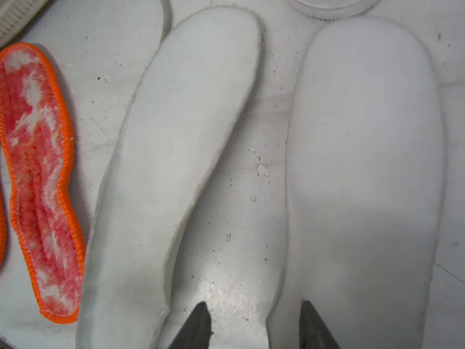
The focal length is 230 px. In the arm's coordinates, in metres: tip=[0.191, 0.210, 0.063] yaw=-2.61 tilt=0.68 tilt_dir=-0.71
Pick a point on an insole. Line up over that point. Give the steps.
Insole: at (193, 90)
Where the gripper would land: (275, 285)
Offset right in the image ≈ -0.057 m
Offset up in the image ≈ 0.124 m
Image right, in the arm's axes = (cos(yaw), sin(yaw)) = (cos(-2.61), sin(-2.61)) = (-0.862, -0.507)
Image up, in the arm's axes = (-sin(yaw), cos(yaw)) = (0.507, -0.862)
Move = offset right × image right + offset up × image up = -0.057 × (-0.862, -0.507) + 0.124 × (0.507, -0.862) = (0.112, -0.078) m
New position = tip + move = (0.191, 0.210) + (0.112, -0.078) = (0.303, 0.132) m
Length of the move = √(0.112² + (-0.078)²) = 0.136 m
Lined up already (within 0.02 m)? 0.136 ≥ 0.02, so no
